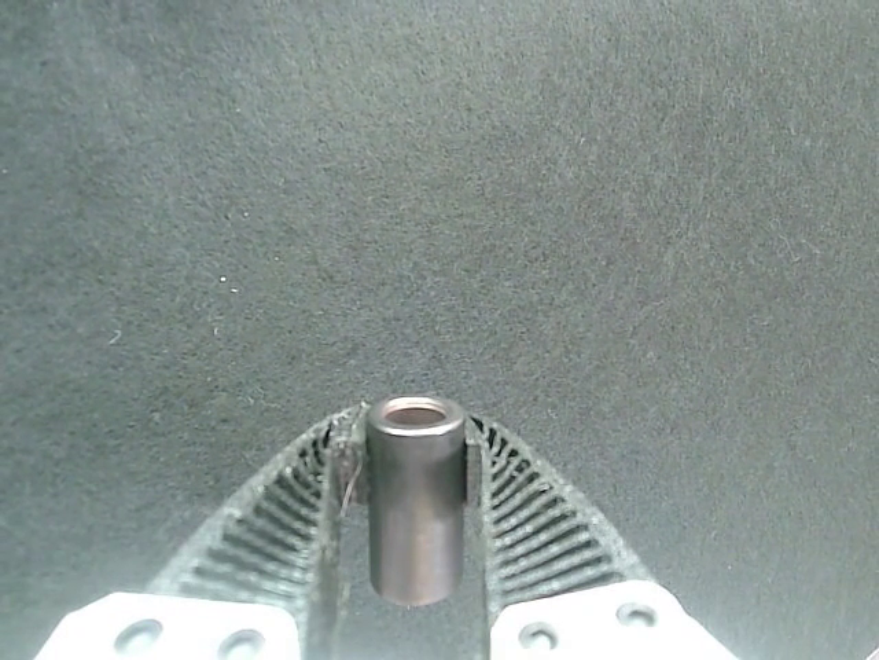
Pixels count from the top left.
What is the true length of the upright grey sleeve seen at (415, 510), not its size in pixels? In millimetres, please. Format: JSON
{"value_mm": 41}

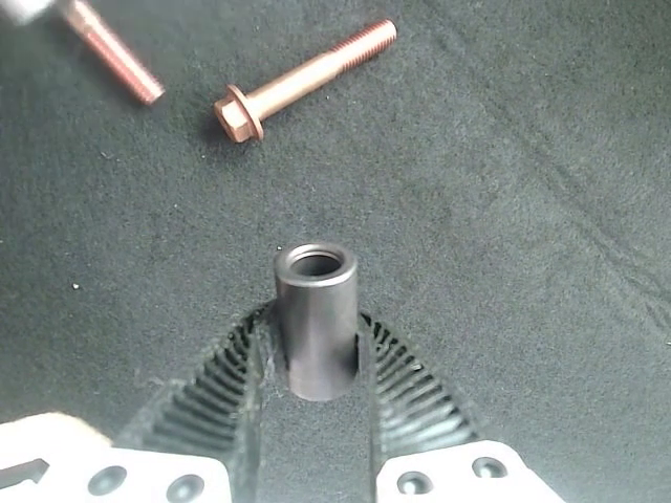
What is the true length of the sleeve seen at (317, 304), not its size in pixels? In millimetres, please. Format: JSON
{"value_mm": 41}

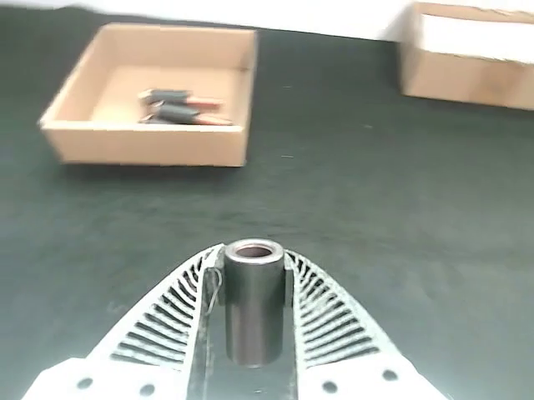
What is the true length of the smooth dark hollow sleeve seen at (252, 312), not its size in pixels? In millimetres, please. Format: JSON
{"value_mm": 42}

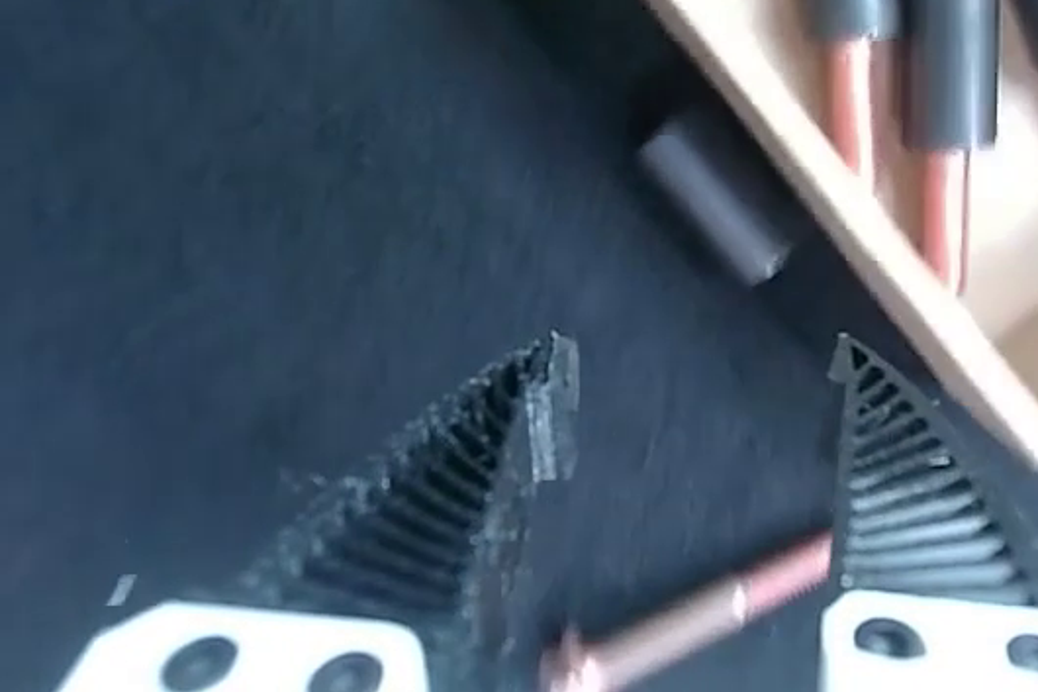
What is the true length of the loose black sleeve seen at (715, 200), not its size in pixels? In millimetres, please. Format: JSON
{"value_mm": 39}

